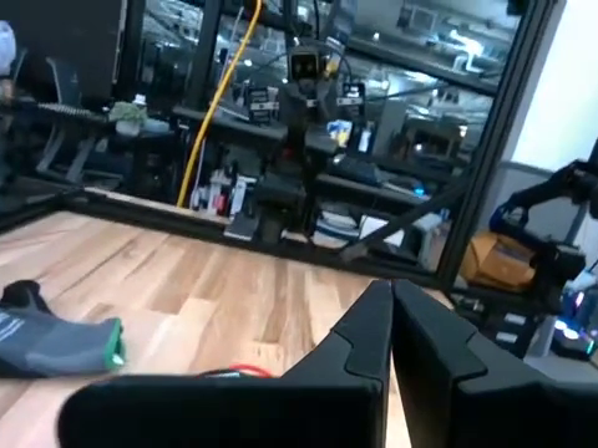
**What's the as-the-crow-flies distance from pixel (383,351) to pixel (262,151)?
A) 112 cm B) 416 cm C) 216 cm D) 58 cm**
A

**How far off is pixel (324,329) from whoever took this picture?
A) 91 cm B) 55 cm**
B

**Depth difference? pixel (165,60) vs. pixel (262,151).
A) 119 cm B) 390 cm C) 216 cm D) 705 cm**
C

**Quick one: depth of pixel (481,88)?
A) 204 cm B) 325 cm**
B

